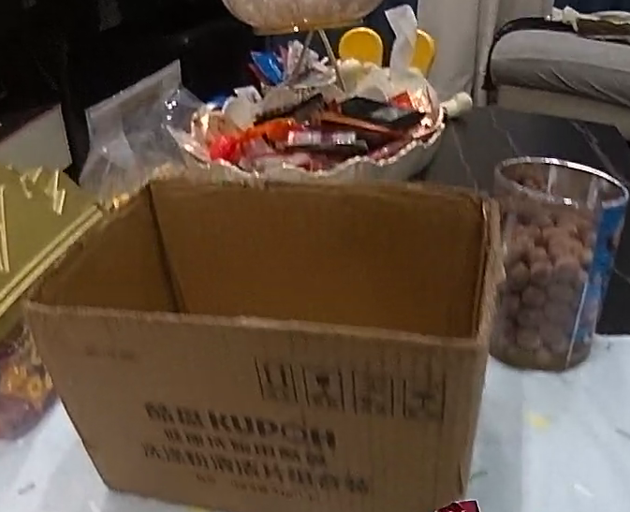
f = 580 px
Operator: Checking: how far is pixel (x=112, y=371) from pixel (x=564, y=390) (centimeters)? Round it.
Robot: ~31 centimeters
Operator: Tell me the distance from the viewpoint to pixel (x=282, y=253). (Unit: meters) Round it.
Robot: Depth: 0.39 meters.
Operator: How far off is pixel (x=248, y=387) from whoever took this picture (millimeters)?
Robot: Close to 254 millimeters.
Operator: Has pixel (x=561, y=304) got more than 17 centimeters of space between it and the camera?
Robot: Yes
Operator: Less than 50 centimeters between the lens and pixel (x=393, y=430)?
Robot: Yes
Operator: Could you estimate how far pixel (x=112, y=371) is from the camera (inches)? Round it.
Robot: Maybe 11 inches.
